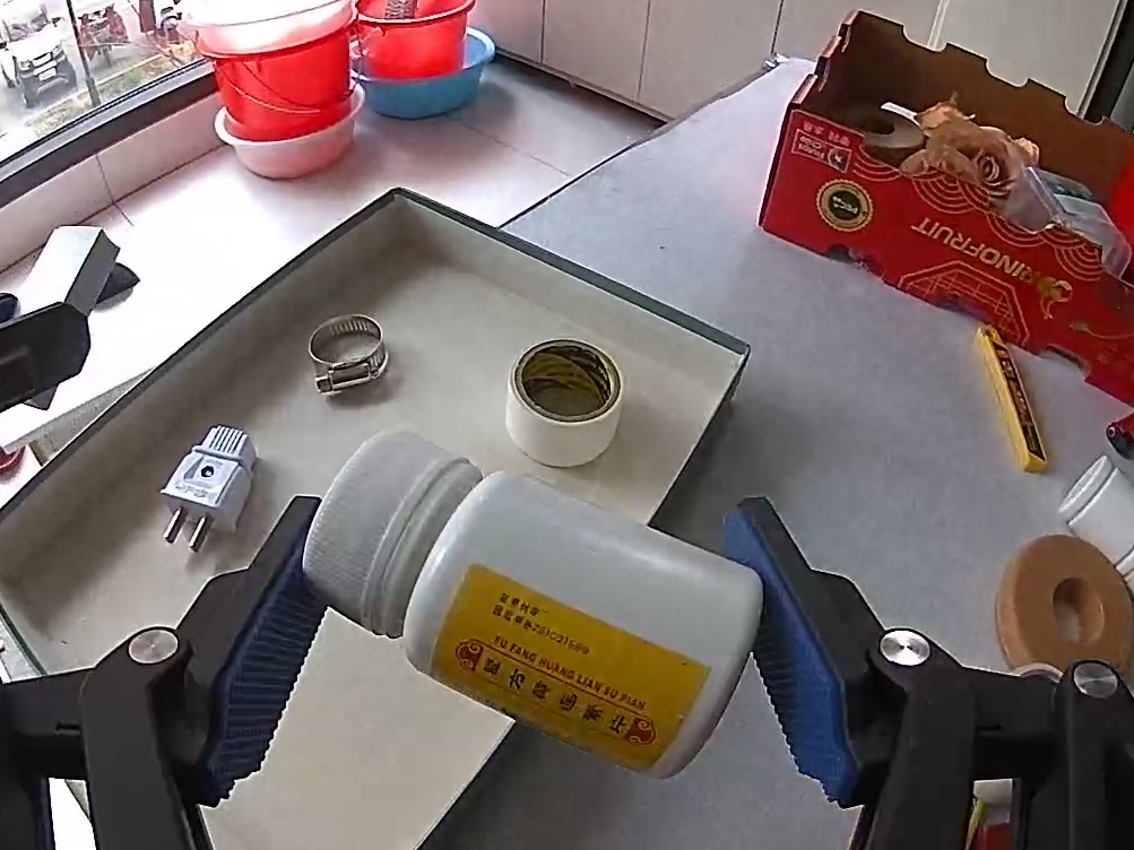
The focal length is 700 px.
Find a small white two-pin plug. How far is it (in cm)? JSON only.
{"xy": [208, 482], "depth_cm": 24.9}
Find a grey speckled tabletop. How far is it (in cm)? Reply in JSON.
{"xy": [807, 346], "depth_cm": 34.7}
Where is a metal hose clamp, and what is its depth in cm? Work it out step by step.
Position in the image: (349, 352)
Opposite edges: (312, 361), (385, 343)
Span in the image = √((385 - 312)² + (361 - 343)²) = 75 px
Physical span ≈ 3.6 cm
Distance from the camera = focal length × physical span / span in the image = 700 × 3.6 / 75 = 33.6 cm
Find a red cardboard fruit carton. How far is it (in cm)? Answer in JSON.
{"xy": [977, 244], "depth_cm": 33.2}
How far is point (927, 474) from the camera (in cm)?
29.0
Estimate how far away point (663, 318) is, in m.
0.311
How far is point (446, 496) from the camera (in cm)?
9.2
